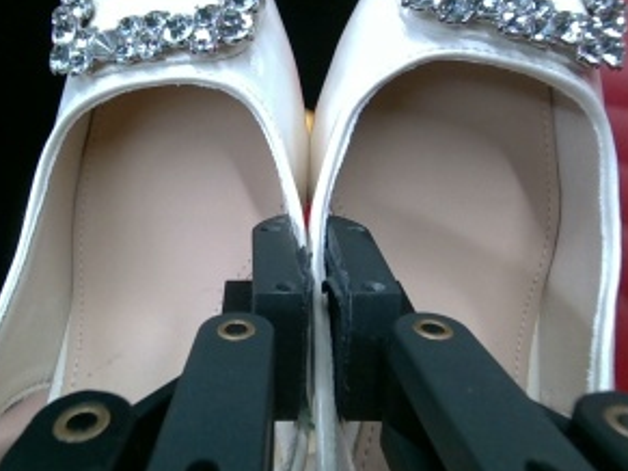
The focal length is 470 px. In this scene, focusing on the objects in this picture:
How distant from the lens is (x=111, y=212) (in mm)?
156

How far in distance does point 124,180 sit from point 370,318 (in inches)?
4.49

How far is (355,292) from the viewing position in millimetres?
76

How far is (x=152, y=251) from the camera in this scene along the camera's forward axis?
0.523ft

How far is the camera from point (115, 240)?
15.7 cm

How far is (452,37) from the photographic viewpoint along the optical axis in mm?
110

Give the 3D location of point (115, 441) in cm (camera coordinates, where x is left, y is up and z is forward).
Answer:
(2.3, -2.4, 5.1)

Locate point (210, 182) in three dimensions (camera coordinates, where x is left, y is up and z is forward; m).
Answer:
(0.036, 0.018, 0.160)

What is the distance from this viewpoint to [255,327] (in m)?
0.071

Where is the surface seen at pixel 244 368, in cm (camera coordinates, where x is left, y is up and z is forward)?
(0.9, -1.8, 6.3)

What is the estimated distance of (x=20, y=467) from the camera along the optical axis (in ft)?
0.155

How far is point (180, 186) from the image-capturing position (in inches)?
6.28

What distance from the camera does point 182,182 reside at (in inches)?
6.28
